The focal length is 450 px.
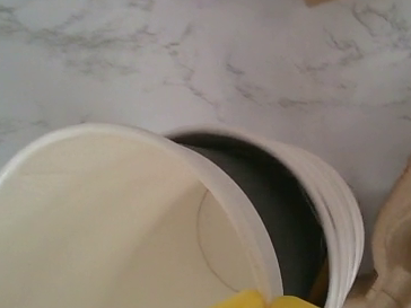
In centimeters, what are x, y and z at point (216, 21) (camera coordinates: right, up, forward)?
(0.9, 10.4, 34.9)

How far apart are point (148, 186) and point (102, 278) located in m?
0.034

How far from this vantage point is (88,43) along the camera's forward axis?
1.304ft

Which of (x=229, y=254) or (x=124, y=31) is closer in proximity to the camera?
(x=229, y=254)

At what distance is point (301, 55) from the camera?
12.67 inches

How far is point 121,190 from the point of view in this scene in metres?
0.153

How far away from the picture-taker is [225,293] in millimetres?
171

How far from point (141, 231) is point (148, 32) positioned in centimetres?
24.6

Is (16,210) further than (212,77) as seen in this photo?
No

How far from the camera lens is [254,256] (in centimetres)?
9.0

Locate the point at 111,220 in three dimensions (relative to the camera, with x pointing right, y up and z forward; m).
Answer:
(-0.031, -0.022, 0.156)

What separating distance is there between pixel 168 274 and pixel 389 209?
0.398ft

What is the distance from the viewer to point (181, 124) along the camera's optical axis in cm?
36.1

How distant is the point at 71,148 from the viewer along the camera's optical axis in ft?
0.397

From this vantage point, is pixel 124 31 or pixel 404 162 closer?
pixel 404 162

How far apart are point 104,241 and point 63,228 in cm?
1.7

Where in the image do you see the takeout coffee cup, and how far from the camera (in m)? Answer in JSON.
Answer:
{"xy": [96, 245], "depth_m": 0.154}

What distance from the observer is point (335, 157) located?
0.312 m
